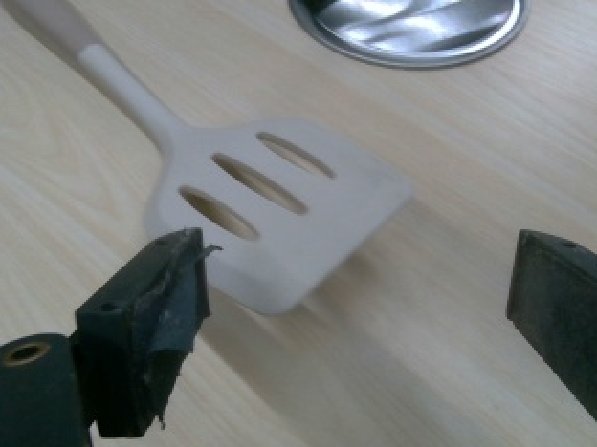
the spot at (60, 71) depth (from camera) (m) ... 0.232
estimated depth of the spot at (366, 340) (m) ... 0.158
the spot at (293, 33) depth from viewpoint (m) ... 0.242
